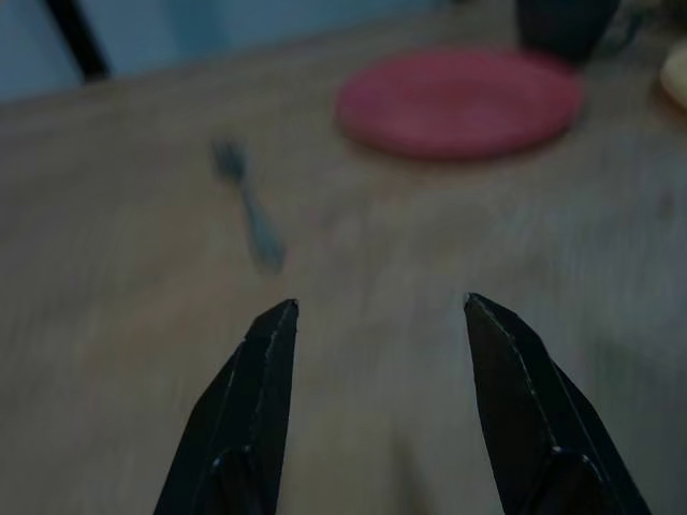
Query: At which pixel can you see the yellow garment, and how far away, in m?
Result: This image doesn't seem to have a yellow garment in it.
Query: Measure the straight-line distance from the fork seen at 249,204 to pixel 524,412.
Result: The real-world distance between the fork seen at 249,204 and pixel 524,412 is approximately 0.252 meters.
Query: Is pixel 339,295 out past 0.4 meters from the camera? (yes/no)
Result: No
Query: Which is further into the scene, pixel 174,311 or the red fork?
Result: I don't see a red fork.
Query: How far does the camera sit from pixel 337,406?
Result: By my estimate, pixel 337,406 is 0.184 meters from the camera.
